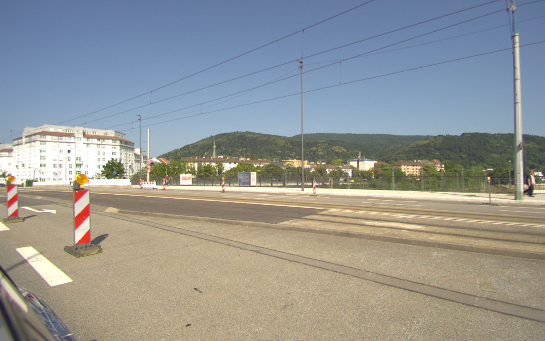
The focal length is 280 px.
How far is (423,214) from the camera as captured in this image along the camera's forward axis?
8488 mm

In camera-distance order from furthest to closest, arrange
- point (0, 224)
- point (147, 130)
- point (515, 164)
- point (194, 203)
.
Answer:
point (147, 130), point (515, 164), point (194, 203), point (0, 224)

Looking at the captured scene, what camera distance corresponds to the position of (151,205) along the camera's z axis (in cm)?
1233

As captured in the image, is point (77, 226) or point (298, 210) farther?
point (298, 210)

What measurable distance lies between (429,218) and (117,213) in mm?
10610

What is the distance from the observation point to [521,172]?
16.6 meters

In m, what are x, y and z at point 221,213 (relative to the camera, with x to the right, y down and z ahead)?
(-1.53, 1.41, 9.31)

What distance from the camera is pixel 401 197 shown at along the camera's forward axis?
67.3 ft

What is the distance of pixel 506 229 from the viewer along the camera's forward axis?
628 cm

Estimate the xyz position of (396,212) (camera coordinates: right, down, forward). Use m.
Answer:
(4.09, 1.35, 9.07)

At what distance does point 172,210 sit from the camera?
1056cm

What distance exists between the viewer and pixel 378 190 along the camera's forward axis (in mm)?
26441

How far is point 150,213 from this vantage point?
32.0ft

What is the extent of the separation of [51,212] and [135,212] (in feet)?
15.1

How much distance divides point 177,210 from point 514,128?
64.1ft

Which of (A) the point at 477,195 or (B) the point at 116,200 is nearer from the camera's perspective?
(B) the point at 116,200

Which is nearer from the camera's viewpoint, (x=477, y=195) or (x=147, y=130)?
(x=477, y=195)

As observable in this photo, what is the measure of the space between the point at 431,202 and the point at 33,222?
18.4 meters

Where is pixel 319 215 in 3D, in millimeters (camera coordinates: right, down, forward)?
(1573, 1364, 8669)

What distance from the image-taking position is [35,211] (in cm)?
1221

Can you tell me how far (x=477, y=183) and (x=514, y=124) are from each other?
6046mm

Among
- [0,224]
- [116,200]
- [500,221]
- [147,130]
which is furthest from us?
[147,130]

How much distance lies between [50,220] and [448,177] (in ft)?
84.3
